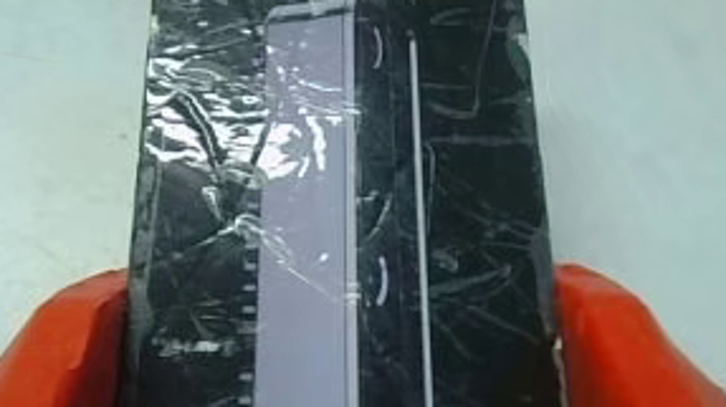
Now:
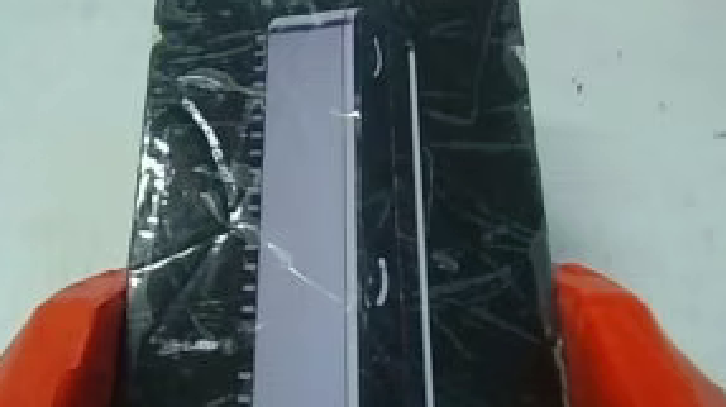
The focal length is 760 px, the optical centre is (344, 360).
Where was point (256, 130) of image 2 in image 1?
moved
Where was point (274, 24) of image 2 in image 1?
moved
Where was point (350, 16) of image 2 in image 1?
moved
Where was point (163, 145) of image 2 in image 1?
moved
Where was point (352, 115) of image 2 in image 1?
moved
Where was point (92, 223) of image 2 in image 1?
out of view
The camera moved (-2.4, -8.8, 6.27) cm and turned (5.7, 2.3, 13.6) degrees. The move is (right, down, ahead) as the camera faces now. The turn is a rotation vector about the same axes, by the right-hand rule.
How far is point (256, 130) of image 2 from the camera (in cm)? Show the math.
Same point in image 1: it moved, so can't triangulate
Depth ≈ 11.6 cm
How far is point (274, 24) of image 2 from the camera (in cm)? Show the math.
Same point in image 1: it moved, so can't triangulate
Depth ≈ 12.4 cm
